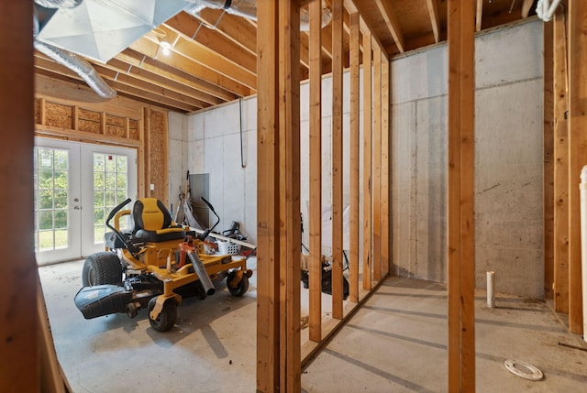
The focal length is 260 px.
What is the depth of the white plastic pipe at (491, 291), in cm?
257.6
